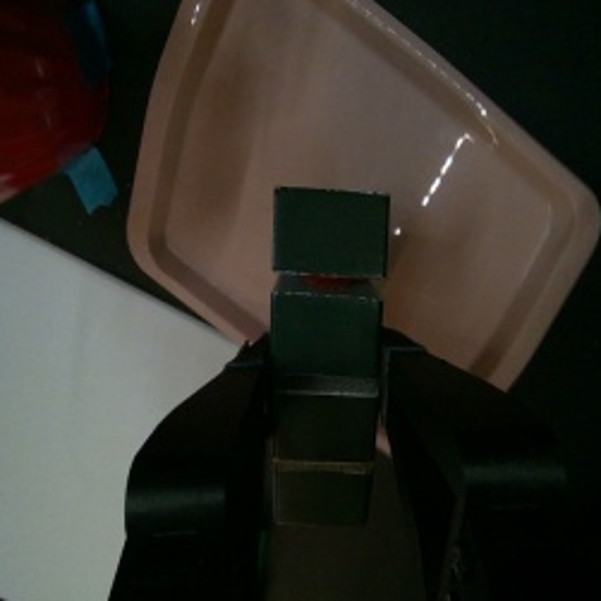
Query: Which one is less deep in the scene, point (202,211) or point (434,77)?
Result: Point (434,77).
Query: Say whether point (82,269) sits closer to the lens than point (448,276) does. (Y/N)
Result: N.
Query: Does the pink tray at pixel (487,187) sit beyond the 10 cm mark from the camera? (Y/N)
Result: Y.
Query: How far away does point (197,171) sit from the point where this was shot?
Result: Approximately 22.5 cm.
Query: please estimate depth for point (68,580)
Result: Approximately 35.3 cm.
